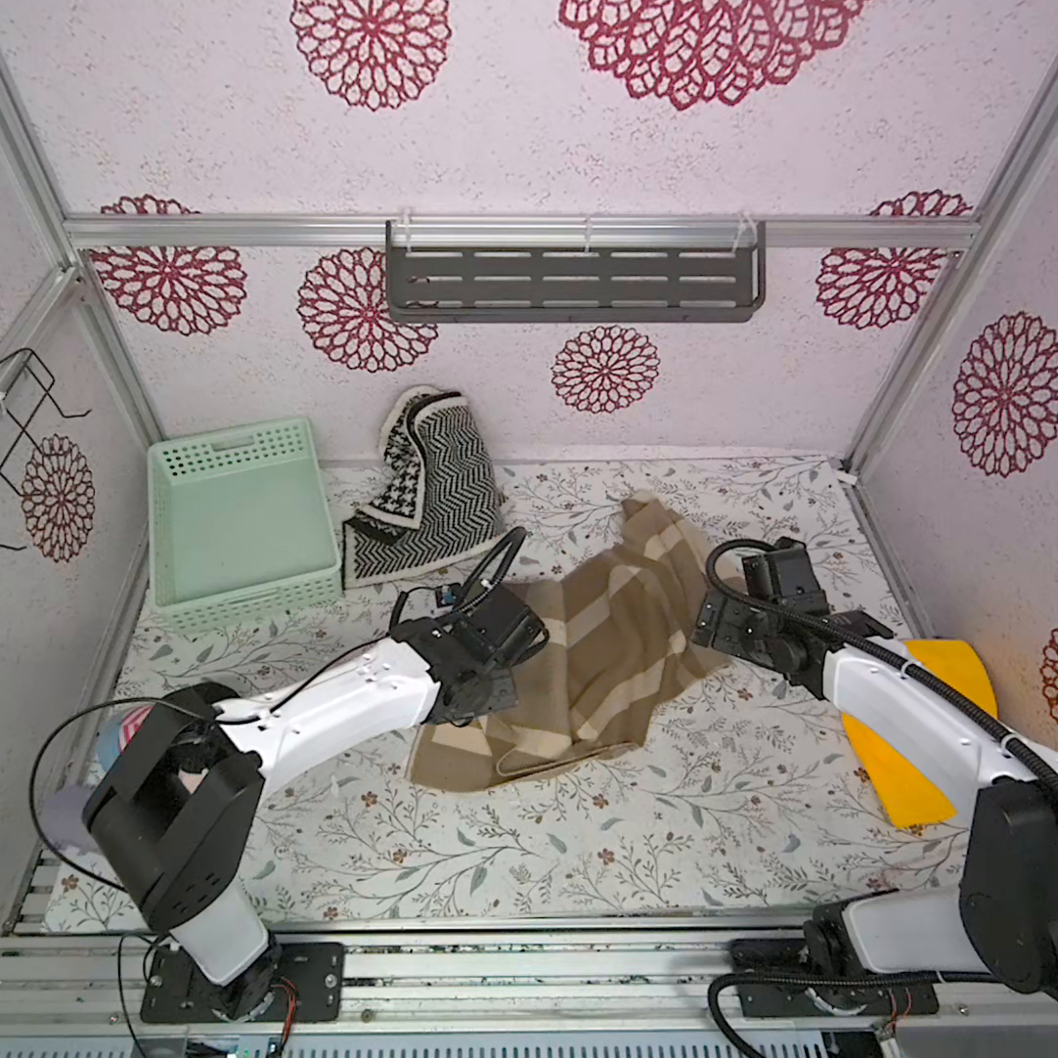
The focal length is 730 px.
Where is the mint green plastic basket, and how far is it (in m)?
(253, 489), 1.231 m
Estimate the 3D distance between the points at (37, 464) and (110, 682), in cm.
30.6
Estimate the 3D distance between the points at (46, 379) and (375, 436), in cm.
47.4
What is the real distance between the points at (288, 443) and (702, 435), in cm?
70.9
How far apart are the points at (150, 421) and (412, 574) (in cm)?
50.5
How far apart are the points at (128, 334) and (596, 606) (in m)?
0.796
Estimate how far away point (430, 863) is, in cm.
83.3
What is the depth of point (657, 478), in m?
1.231
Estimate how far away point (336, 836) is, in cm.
85.3
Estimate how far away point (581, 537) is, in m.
1.149
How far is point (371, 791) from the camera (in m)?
0.887
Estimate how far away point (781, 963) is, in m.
0.763
